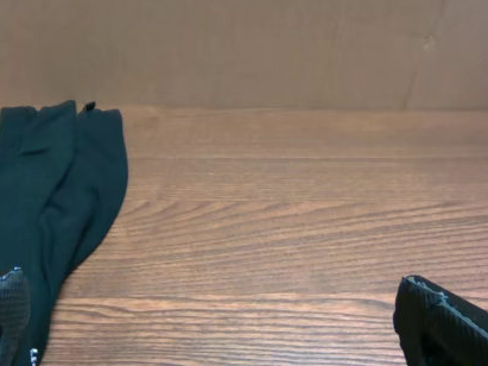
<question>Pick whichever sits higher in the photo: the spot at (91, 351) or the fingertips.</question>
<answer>the fingertips</answer>
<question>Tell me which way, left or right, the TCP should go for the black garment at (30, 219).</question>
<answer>left</answer>
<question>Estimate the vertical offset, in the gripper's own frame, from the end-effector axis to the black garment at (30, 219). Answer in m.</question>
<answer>0.129 down</answer>
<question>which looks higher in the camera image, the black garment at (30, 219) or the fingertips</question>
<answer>the black garment at (30, 219)</answer>
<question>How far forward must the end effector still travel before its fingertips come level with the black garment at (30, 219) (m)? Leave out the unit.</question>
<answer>0.207</answer>
